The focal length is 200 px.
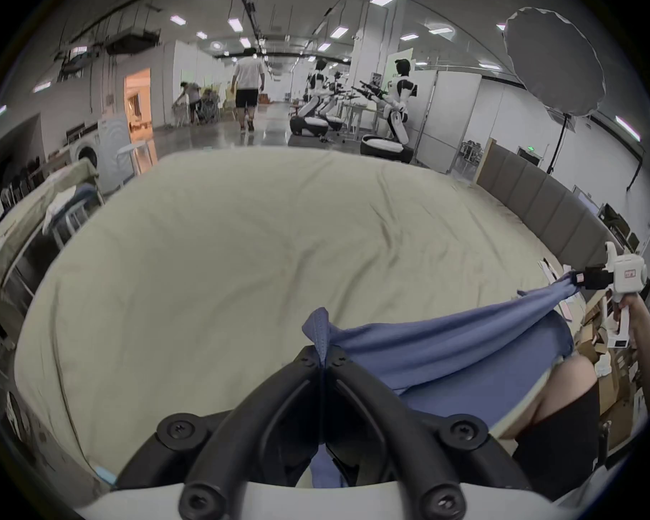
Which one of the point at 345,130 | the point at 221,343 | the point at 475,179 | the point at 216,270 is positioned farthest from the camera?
the point at 345,130

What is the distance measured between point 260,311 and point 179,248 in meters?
0.204

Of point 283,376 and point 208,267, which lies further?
point 208,267

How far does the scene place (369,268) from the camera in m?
0.334

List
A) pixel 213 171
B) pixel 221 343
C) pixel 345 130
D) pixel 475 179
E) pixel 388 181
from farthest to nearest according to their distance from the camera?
pixel 345 130, pixel 475 179, pixel 388 181, pixel 213 171, pixel 221 343

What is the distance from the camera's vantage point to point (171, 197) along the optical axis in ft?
1.413

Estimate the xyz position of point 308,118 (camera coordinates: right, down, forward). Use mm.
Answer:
(-294, -2616, 3149)

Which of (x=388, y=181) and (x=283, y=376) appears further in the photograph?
(x=388, y=181)

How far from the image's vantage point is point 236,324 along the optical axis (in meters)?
0.227

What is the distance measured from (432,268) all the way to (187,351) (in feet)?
1.386

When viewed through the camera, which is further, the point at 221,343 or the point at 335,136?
the point at 335,136

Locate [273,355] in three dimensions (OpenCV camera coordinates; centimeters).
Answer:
(-5.7, 10.7, 20.8)

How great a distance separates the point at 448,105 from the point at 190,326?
12.070 ft

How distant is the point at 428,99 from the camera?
2428mm

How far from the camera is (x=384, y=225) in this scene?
0.447 metres

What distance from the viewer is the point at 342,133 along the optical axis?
163.49 inches

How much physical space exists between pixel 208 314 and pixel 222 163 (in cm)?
64.6

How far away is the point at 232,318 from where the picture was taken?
0.232 meters

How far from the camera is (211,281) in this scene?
26.7 centimetres

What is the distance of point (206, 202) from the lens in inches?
16.67

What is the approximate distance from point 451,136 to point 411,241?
119.60 inches

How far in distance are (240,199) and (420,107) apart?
389.8 centimetres

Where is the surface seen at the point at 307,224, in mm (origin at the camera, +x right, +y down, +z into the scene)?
(-36, -72, 404)
